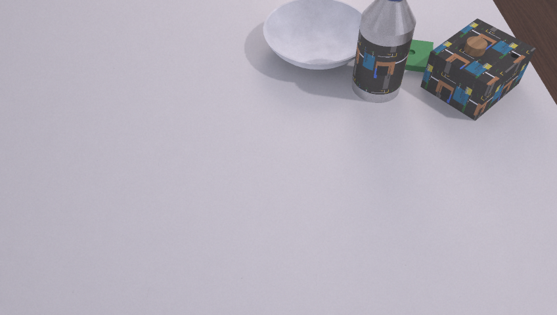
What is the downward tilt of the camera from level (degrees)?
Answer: approx. 51 degrees
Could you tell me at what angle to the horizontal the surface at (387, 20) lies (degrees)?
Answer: approx. 58 degrees
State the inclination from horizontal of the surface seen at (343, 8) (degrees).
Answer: approx. 63 degrees
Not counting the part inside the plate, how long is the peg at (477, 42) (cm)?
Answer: approx. 1.2 centimeters
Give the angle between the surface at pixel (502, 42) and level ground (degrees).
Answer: approx. 0 degrees
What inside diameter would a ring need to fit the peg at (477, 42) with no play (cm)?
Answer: approx. 2.5 centimeters
